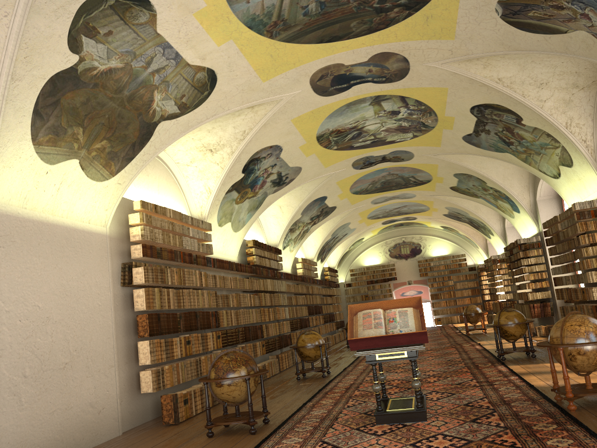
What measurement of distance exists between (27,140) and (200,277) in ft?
20.7

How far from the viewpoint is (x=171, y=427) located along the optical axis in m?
10.4

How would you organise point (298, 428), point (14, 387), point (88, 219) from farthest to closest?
point (88, 219), point (298, 428), point (14, 387)

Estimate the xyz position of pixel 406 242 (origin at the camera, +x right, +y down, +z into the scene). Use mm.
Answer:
(8110, 649, 38972)

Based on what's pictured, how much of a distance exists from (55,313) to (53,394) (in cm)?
133

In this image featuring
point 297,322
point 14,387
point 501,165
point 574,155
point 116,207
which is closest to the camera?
point 14,387

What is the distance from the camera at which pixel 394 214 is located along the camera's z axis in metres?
33.0

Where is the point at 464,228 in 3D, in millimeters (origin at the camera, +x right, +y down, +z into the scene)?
(11381, -369, 35467)

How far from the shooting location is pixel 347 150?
721 inches

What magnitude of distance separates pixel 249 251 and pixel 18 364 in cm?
1129

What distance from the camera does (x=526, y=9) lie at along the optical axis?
9212 millimetres

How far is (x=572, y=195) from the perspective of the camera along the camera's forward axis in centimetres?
1545

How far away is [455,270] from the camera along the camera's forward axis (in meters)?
37.1

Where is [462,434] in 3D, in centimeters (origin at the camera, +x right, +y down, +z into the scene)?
(226, 275, 711)

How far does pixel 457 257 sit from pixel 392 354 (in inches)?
1200

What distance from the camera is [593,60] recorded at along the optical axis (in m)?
9.68

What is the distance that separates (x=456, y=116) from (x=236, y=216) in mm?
7563

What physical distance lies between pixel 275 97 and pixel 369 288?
27.4 metres

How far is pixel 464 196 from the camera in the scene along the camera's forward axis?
25222mm

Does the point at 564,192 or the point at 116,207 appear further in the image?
the point at 564,192

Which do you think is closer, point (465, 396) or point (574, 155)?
point (465, 396)

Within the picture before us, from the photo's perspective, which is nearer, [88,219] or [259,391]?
[88,219]

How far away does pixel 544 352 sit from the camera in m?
15.1
